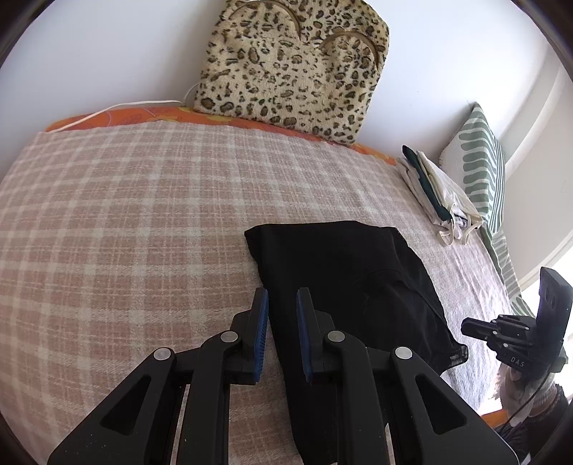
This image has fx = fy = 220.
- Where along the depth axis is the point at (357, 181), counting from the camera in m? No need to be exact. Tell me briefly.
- Estimated at 0.36 m.
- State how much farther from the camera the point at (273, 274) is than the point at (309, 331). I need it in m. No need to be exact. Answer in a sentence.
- The point at (273, 274) sits 0.10 m further back.
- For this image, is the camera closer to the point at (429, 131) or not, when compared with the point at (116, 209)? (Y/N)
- N
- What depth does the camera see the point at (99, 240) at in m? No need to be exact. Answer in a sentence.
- It's 0.15 m away.
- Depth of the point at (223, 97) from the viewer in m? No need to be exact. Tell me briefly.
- Somewhere near 0.33 m.
